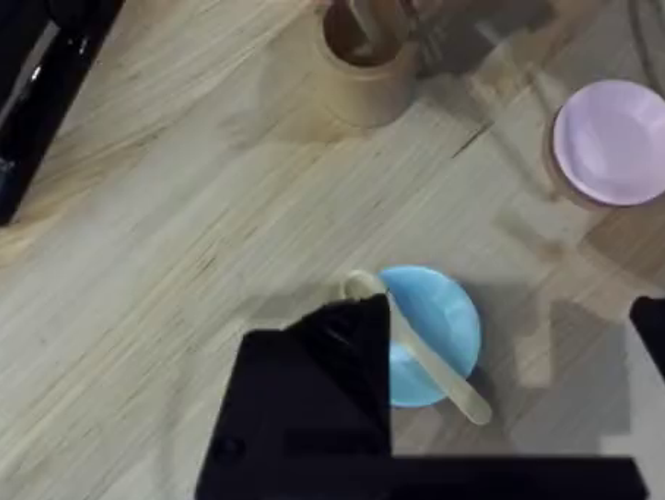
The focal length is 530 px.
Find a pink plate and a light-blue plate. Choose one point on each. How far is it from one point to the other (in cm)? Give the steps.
Pink plate: pixel (617, 142), depth ≈ 32.9 cm
Light-blue plate: pixel (438, 317), depth ≈ 30.6 cm
Gap in the image plane ≈ 15.4 cm
Depth gap = 32.9 - 30.6 = 2.3 cm
Straight-line distance = sqrt(gap in the image plane^2 + depth gap^2) = sqrt(15.4^2 + 2.3^2) = 15.6 cm
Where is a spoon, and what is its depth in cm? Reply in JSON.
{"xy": [415, 348], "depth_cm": 29.0}
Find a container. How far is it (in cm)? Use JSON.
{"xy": [363, 76], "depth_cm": 27.5}
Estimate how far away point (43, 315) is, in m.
0.307
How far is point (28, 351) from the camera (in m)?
0.304
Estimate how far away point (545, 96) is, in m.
0.338
